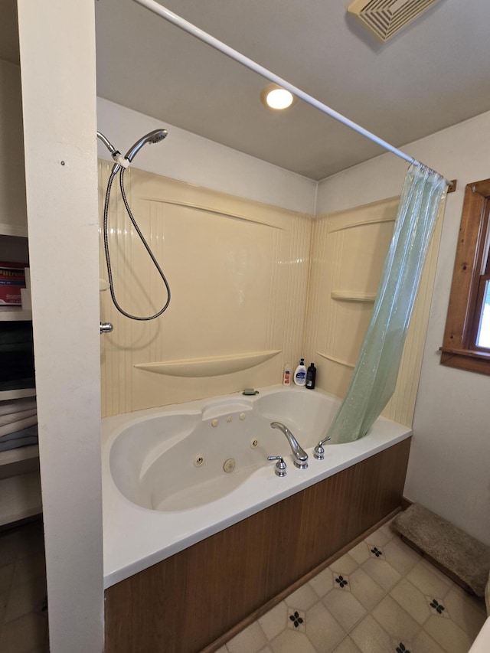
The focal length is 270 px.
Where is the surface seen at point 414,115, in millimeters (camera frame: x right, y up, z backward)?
(832, 1033, -1304)

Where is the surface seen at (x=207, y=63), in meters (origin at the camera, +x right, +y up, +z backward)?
(-0.15, 1.05, -1.06)

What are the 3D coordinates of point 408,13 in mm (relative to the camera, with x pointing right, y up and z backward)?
(506, 969, -822)

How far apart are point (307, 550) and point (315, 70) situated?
2.04 metres

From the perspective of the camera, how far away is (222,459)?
1.69 m

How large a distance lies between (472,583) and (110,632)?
146 centimetres

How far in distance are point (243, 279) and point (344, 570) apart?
1665 mm

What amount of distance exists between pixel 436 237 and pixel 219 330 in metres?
1.36

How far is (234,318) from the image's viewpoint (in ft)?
6.06

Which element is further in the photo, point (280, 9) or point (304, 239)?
point (304, 239)

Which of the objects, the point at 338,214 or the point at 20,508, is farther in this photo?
the point at 338,214

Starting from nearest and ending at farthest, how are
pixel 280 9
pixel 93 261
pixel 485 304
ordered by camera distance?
1. pixel 93 261
2. pixel 280 9
3. pixel 485 304

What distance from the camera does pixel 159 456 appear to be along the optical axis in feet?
4.78

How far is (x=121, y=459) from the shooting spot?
128cm

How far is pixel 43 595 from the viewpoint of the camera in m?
1.11

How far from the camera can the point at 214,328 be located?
70.0 inches

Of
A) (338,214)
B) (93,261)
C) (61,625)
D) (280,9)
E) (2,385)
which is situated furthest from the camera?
(338,214)

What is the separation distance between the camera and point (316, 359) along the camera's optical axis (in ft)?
7.01

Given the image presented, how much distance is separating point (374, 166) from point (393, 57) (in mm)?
777

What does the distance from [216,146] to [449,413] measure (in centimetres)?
202

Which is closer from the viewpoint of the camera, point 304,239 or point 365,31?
point 365,31

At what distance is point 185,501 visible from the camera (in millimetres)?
1480

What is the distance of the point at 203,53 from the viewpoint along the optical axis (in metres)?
1.01
